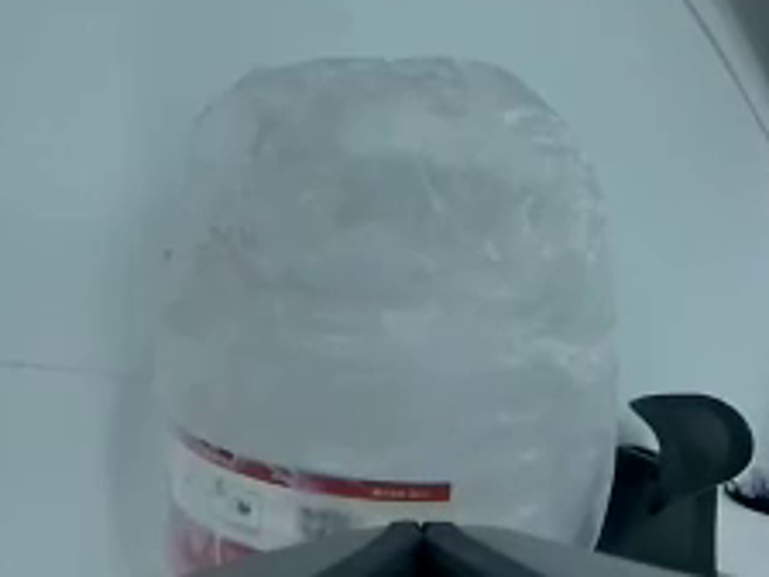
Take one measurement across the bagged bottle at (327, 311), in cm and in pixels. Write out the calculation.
True span ≈ 20.6 cm
Edges: (162, 321), (608, 295)
Apparent span = √((608 − 162)² + (321 − 295)²) = 447 px
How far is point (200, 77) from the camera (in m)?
0.368
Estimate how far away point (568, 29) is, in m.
0.746
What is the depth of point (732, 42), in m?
1.548
